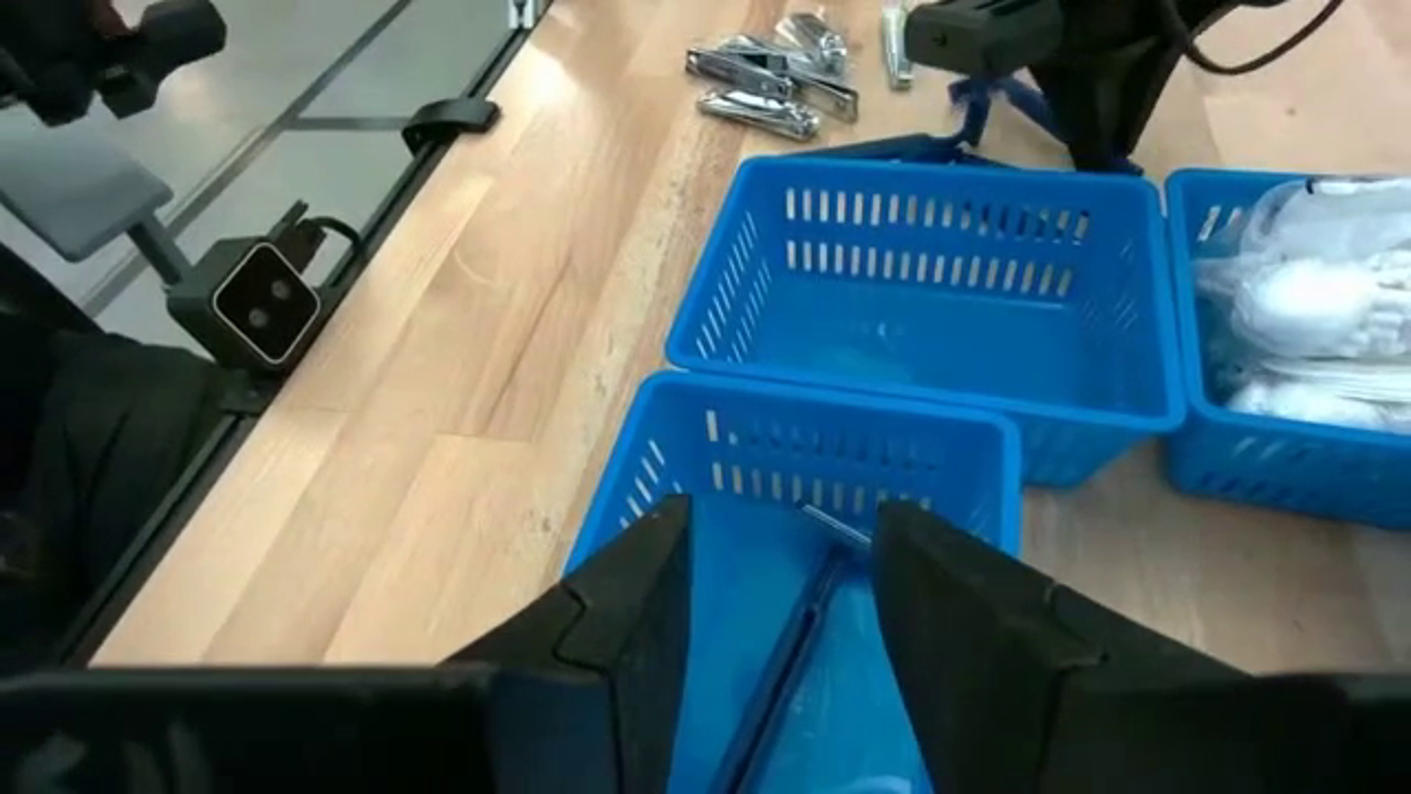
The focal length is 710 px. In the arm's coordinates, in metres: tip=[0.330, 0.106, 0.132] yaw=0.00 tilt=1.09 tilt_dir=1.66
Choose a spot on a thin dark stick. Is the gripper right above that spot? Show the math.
Thin dark stick: pixel (772, 664)
Going straight down, the gripper lands at: (821, 743)
Offset right in the picture: about -0.012 m
Offset up in the picture: about 0.022 m
Picture right, in the arm's axes = (cos(yaw), sin(yaw)) = (cos(0.00), sin(0.00)) = (1.000, 0.000)
Picture up, in the arm's axes = (-sin(yaw), cos(yaw)) = (0.000, 1.000)
Move = offset right * picture right + offset up * picture up = -0.012 * (1.000, 0.000) + 0.022 * (0.000, 1.000) = (-0.012, 0.022) m
New position = tip + move = (0.330, 0.106) + (-0.012, 0.022) = (0.318, 0.128) m
Length of the move = sqrt((-0.012)^2 + 0.022^2) = 0.025 m
Lined up (within 0.02 m)? 0.025 >= 0.02, so no
